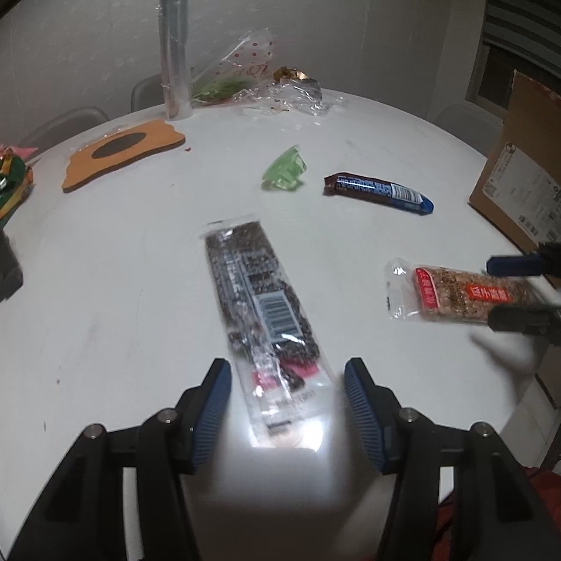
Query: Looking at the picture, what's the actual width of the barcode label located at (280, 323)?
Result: Around 0.7 inches across.
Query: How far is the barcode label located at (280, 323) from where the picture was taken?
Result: That's 5.7 inches.
